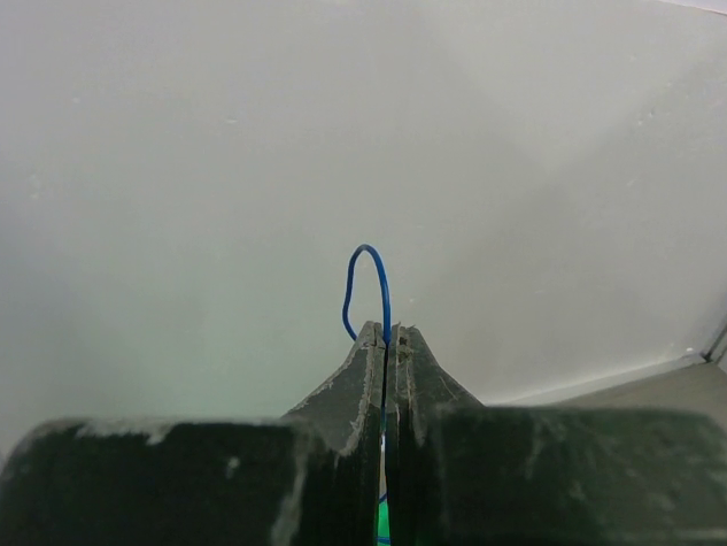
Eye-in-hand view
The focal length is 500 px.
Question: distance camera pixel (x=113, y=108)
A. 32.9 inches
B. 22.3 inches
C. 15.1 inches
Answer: C

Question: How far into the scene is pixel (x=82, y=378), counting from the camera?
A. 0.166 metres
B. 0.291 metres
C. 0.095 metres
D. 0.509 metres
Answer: D

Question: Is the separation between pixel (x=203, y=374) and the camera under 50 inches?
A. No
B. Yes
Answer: B

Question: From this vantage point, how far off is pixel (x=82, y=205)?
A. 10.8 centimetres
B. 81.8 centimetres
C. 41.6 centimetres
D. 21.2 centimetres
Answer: C

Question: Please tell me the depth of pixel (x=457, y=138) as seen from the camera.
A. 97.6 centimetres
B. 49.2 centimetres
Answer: B

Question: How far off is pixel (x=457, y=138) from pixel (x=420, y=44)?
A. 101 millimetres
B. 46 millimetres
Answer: A

